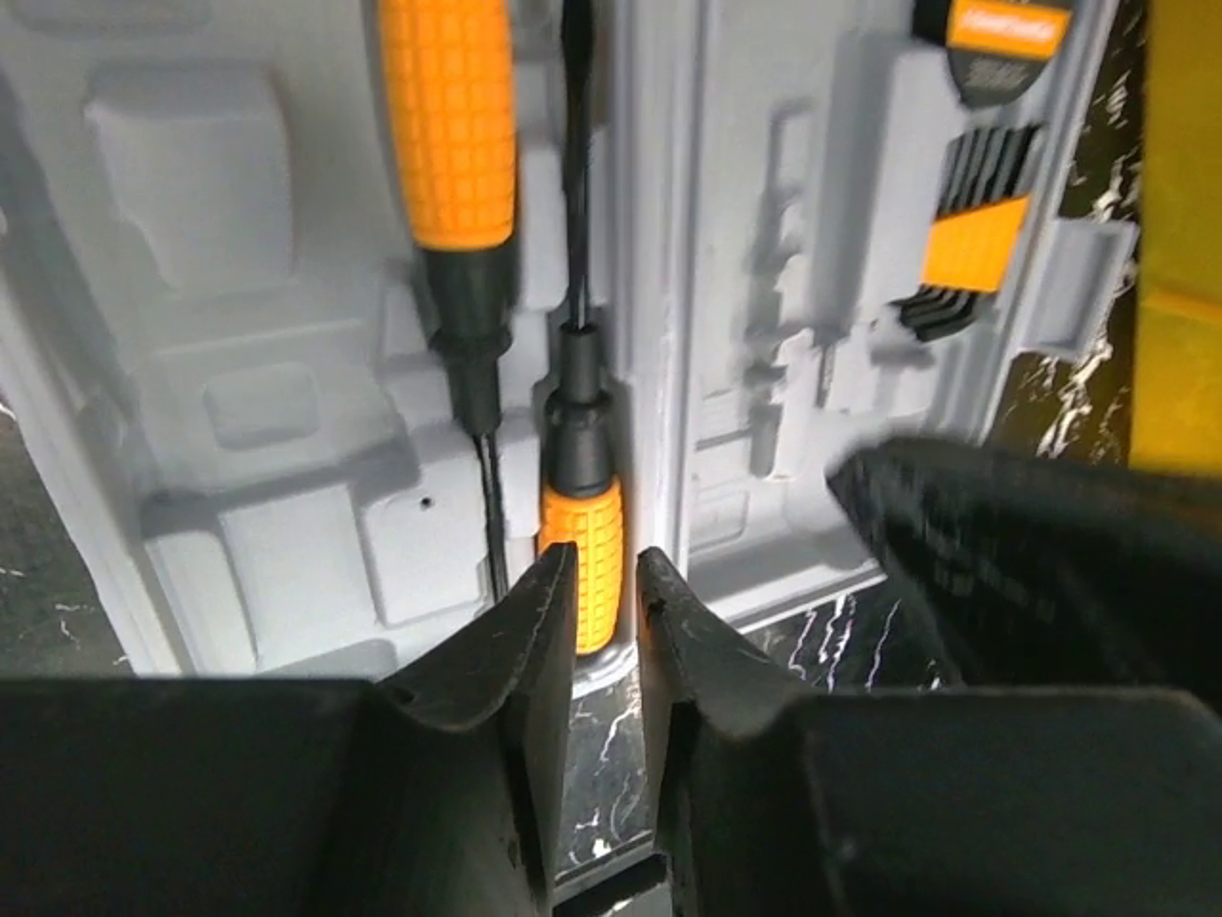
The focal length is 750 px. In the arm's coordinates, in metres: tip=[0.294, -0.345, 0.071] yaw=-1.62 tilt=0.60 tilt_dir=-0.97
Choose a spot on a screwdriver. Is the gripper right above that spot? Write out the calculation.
Screwdriver: pixel (447, 52)
Where the gripper would land: (534, 482)
Error right in the image ≈ -0.015 m
Error up in the image ≈ 0.089 m
Image right, in the arm's axes = (cos(yaw), sin(yaw)) = (cos(-1.62), sin(-1.62)) = (-0.049, -0.999)
Image up, in the arm's axes = (-sin(yaw), cos(yaw)) = (0.999, -0.049)
Move = error right × image right + error up × image up = -0.015 × (-0.049, -0.999) + 0.089 × (0.999, -0.049) = (0.090, 0.011) m
Goal = tip + move = (0.294, -0.345) + (0.090, 0.011) = (0.384, -0.334) m
Distance to move = √(0.090² + 0.011²) = 0.091 m
Lined up (within 0.02 m)? 0.091 ≥ 0.02, so no
